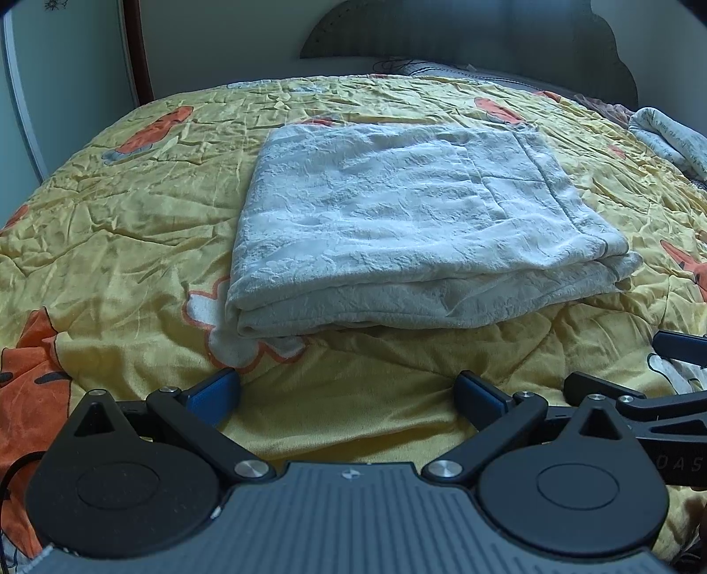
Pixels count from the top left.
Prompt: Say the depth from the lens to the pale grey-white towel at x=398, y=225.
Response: 18.2 cm

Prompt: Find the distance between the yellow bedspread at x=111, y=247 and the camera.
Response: 20.4 cm

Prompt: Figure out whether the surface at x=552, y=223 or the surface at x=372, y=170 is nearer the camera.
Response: the surface at x=552, y=223

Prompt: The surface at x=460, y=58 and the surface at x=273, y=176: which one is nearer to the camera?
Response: the surface at x=273, y=176

